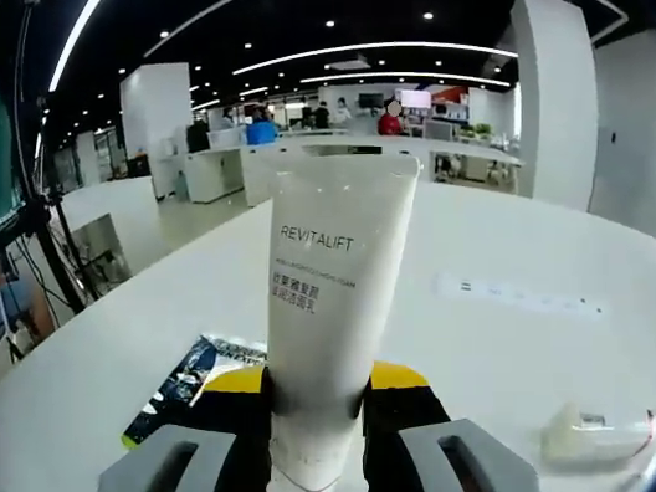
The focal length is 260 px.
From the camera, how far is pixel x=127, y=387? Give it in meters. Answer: Looks like 0.17m.
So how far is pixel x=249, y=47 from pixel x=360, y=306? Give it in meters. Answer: It's about 5.39m.
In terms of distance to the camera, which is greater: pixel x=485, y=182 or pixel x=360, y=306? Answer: Pixel x=485, y=182, I'd say.
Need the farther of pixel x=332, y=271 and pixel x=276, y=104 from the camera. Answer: Pixel x=276, y=104.
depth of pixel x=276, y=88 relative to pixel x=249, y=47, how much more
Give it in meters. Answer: Looks like 1.76m.
